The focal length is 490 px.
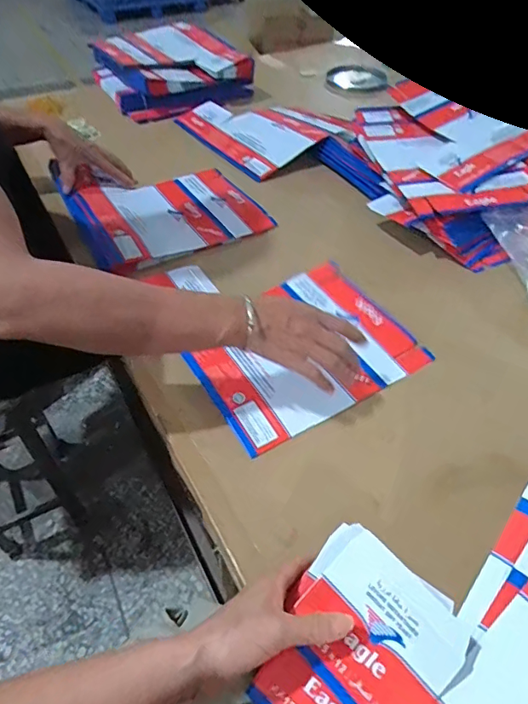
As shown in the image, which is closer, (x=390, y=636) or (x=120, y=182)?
(x=390, y=636)

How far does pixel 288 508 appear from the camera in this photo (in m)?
0.52

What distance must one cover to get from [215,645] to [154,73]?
1197mm

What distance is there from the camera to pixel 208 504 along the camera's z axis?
1.696ft

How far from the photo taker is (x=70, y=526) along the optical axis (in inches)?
47.29

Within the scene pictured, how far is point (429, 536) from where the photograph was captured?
0.51m

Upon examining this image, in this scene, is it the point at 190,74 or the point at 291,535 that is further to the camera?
the point at 190,74

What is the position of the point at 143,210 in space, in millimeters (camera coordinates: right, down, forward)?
(-219, -257, 881)

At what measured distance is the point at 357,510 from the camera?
52.2 centimetres

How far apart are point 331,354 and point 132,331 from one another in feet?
0.71

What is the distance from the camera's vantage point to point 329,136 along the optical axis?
1.01m

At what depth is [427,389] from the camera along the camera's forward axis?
626 mm

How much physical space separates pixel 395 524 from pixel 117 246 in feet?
1.90

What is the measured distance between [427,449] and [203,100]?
1044 millimetres

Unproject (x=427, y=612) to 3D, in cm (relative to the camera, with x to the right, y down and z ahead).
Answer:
(12.7, 20.2, 37.7)

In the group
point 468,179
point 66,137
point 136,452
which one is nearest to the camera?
point 468,179

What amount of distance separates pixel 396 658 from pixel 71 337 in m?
0.39

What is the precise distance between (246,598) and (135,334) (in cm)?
25.2

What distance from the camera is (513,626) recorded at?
366mm

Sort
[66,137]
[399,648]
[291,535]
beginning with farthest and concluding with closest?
[66,137] → [291,535] → [399,648]

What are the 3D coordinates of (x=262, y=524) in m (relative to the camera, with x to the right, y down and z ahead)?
(-0.001, 0.180, 0.506)

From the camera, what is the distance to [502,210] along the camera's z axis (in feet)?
2.61

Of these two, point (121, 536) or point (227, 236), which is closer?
point (227, 236)
